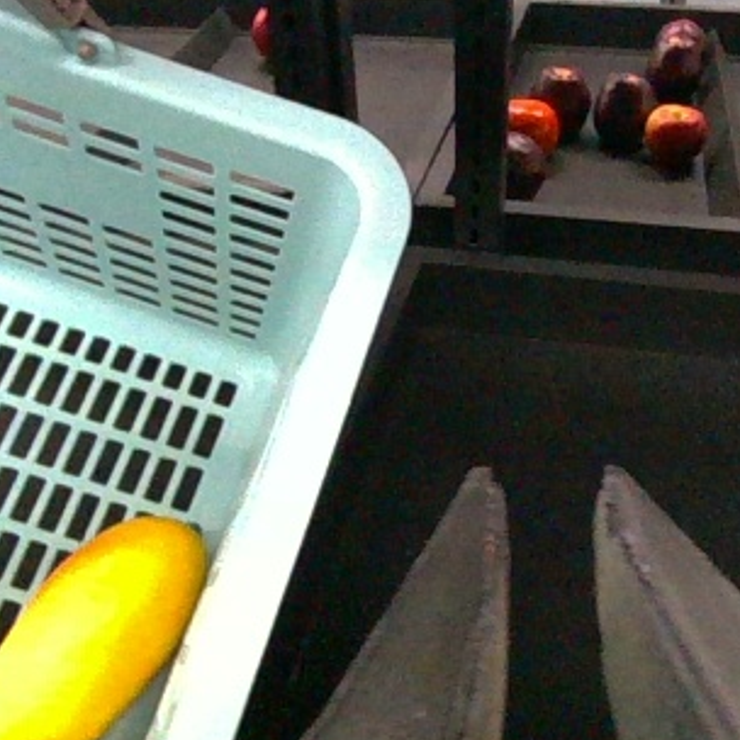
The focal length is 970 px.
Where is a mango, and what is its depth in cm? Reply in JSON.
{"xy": [88, 643], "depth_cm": 37.8}
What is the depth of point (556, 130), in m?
1.08
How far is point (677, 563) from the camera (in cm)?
8.1
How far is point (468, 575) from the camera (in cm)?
7.8
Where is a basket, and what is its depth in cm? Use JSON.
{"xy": [276, 205], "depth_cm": 37.0}
